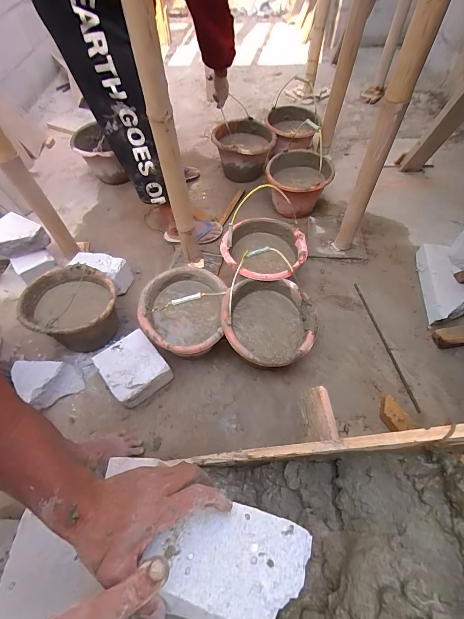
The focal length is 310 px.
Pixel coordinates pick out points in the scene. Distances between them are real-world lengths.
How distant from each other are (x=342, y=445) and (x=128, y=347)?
0.779 meters

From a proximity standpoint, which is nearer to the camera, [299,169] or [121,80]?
[121,80]

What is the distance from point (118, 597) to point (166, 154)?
973 millimetres

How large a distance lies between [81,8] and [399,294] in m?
1.371

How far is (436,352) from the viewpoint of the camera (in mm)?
1105

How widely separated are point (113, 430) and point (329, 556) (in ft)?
2.483

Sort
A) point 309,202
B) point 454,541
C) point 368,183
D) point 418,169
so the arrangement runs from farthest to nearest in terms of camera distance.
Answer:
point 418,169
point 309,202
point 368,183
point 454,541

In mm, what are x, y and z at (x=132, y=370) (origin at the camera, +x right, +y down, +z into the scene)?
(-304, 188, 954)

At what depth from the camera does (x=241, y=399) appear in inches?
40.08

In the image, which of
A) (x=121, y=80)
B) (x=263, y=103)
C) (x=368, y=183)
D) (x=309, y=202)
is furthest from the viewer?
(x=263, y=103)

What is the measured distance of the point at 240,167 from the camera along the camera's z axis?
1611 mm

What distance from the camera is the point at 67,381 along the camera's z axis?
40.17 inches

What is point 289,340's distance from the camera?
3.094 feet

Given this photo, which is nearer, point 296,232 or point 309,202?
point 296,232

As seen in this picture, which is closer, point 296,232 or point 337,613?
point 337,613

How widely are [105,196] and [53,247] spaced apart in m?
0.460

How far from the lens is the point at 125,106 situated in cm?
100.9

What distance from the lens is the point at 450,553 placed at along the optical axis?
328 mm

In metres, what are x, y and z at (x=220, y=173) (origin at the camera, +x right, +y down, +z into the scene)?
(-0.062, -0.745, 1.709)

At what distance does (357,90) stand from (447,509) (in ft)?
9.106

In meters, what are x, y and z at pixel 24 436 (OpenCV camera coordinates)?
(-0.208, 0.127, 0.313)

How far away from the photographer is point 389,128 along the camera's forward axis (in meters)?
0.925

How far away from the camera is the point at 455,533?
1.053ft
